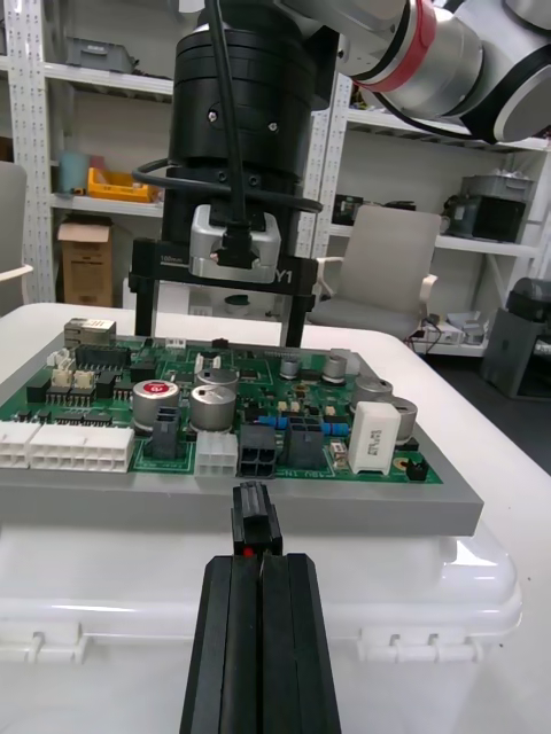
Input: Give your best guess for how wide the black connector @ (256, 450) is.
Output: 1.3 cm
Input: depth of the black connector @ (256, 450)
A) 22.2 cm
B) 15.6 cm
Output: B) 15.6 cm
